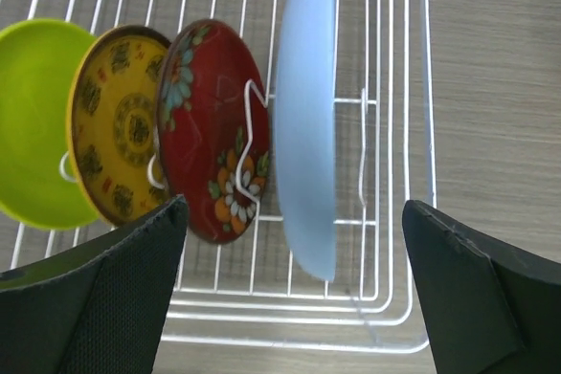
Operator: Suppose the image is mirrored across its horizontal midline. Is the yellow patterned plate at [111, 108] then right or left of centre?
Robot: Left
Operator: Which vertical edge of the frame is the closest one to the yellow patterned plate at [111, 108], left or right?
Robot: Left
